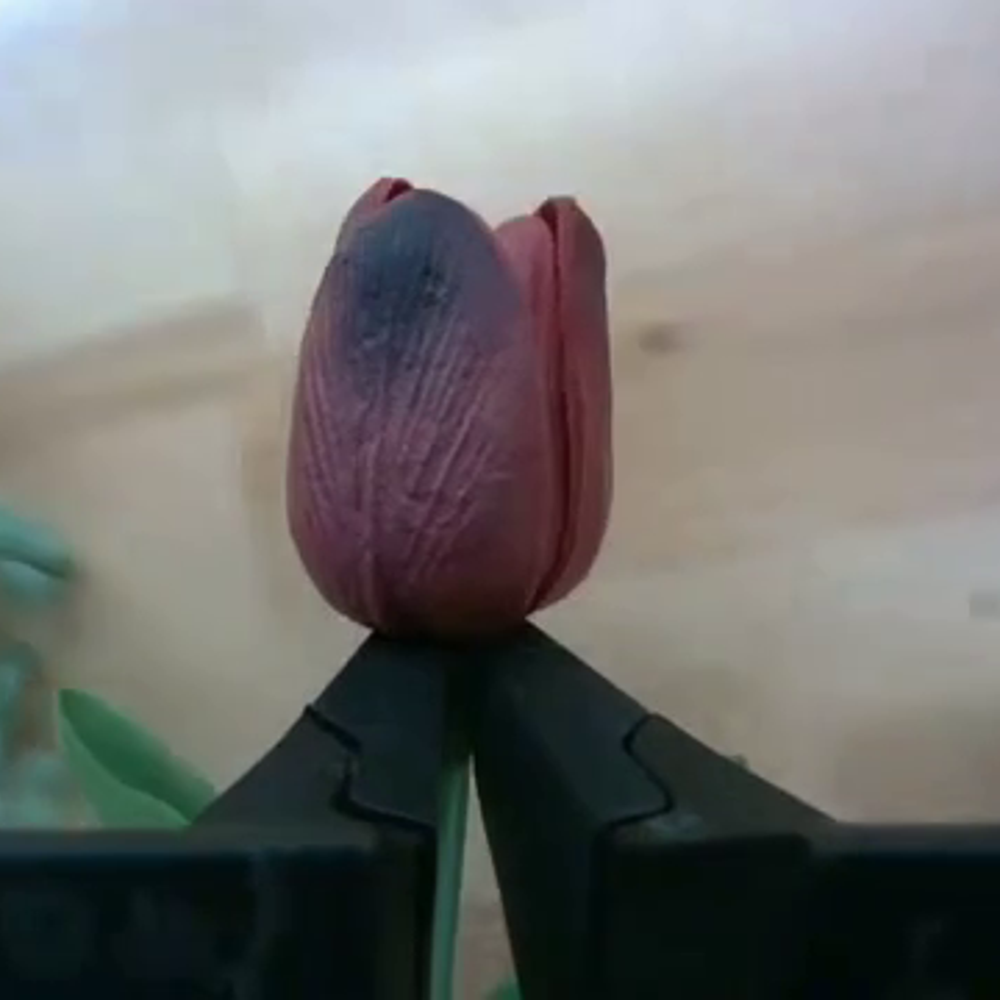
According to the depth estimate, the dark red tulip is three inches from the camera.
